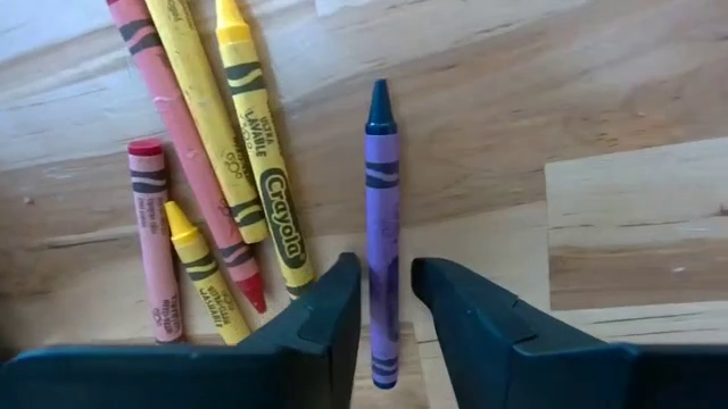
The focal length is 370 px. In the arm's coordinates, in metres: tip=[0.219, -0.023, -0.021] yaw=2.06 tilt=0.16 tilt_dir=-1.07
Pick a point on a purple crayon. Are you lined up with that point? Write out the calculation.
Purple crayon: pixel (382, 216)
Spot straight below the gripper: (400, 271)
Gap right in the image: about -0.004 m
Gap up in the image: about 0.022 m
Image right, in the arm's axes = (cos(yaw), sin(yaw)) = (cos(2.06), sin(2.06)) = (-0.470, 0.883)
Image up, in the arm's axes = (-sin(yaw), cos(yaw)) = (-0.883, -0.470)
Move = gap right * image right + gap up * image up = -0.004 * (-0.470, 0.883) + 0.022 * (-0.883, -0.470) = (-0.018, -0.014) m
Goal = tip + move = (0.219, -0.023) + (-0.018, -0.014) = (0.201, -0.037) m
Distance to move = sqrt((-0.018)^2 + (-0.014)^2) = 0.023 m
Lined up (within 0.02 m)? 0.023 >= 0.02, so no
